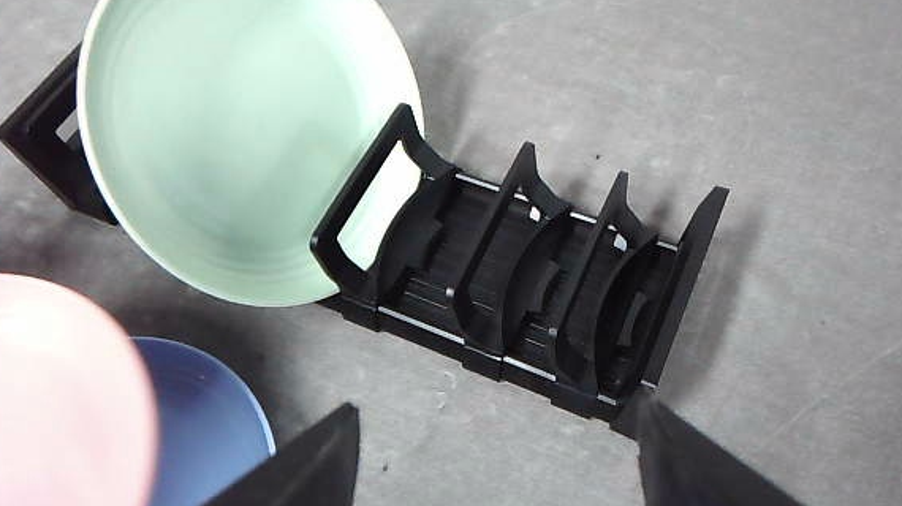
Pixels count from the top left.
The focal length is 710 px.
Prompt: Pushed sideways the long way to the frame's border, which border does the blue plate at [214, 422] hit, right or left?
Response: Right

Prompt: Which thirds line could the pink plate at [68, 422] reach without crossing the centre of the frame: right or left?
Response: Left

